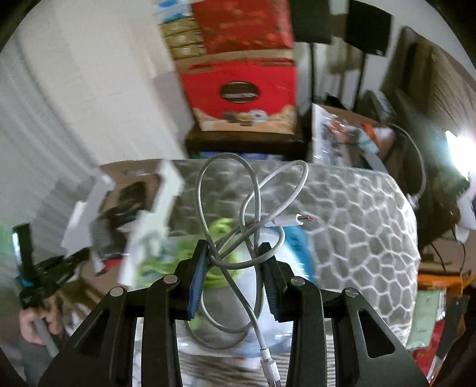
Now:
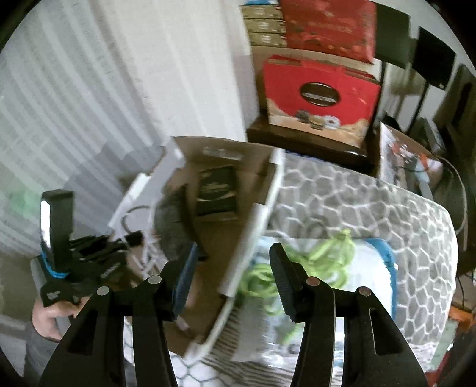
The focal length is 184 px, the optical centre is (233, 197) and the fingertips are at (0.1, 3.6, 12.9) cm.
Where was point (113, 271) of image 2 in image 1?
[65, 279]
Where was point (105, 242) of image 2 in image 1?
[61, 260]
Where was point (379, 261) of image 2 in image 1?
[285, 247]
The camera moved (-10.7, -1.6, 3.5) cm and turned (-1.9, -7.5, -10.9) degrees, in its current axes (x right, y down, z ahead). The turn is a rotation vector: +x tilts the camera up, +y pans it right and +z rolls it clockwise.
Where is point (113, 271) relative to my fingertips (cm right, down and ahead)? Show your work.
In image 1: (65, 279)
Lens distortion: too large to triangulate
Depth by eye ≈ 16.2 cm
Right of the camera ≈ -13.6 cm
Down from the camera ≈ 8.4 cm
From the fingertips = (right, down, depth) - fingertips = (-13.6, 8.4, 16.2) - (0.1, 3.6, 12.9) = (-13.7, 4.8, 3.3) cm
If I closed now, would that point be between the fingertips? no
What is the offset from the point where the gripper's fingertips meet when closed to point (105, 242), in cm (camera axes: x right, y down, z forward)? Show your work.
In image 1: (61, 260)
Lens distortion: too large to triangulate
Depth by eye ≈ 20.7 cm
Right of the camera ≈ -18.0 cm
Down from the camera ≈ 6.4 cm
From the fingertips = (right, down, depth) - fingertips = (-18.0, 6.4, 20.7) - (0.1, 3.6, 12.9) = (-18.1, 2.8, 7.8) cm
If I closed now, would that point be between the fingertips? no
